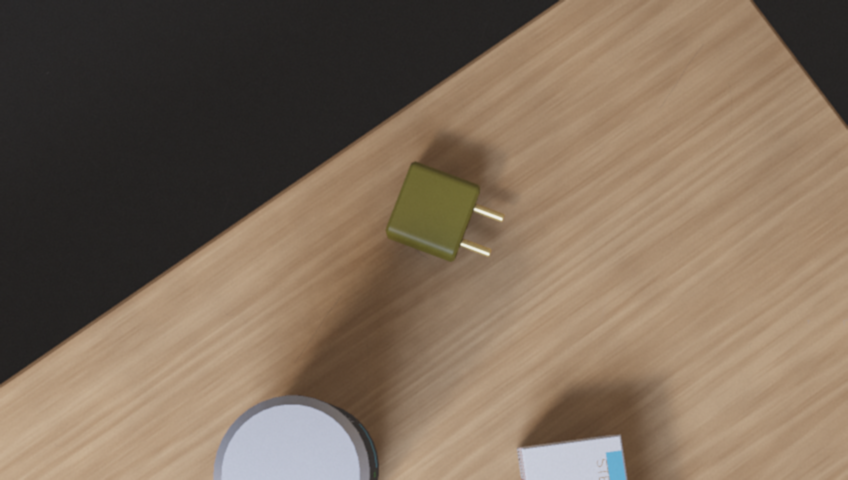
lens-to-charger at (436, 213) distance = 73.2 centimetres
the spot at pixel (275, 426) range from camera = 62.2 centimetres
the spot at pixel (661, 321) depth from viewpoint = 74.9 centimetres
